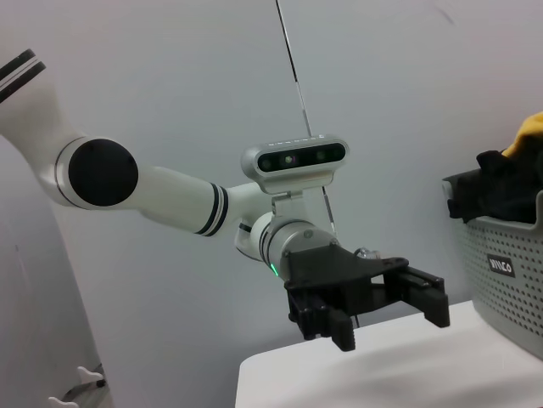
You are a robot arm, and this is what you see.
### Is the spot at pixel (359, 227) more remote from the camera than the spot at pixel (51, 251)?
No

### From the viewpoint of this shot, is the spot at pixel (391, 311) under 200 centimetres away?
Yes

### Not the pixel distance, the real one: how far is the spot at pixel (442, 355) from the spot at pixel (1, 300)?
The spot at pixel (442, 355) and the spot at pixel (1, 300) sit about 201.7 centimetres from each other.

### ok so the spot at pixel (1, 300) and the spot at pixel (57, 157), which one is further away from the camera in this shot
Of the spot at pixel (1, 300) and the spot at pixel (57, 157), the one farther from the camera is the spot at pixel (1, 300).

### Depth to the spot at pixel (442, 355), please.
The estimated depth of the spot at pixel (442, 355) from the camera is 62.4 centimetres.

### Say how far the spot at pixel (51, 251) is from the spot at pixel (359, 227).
The vector from the spot at pixel (51, 251) to the spot at pixel (359, 227) has a length of 190.1 centimetres.

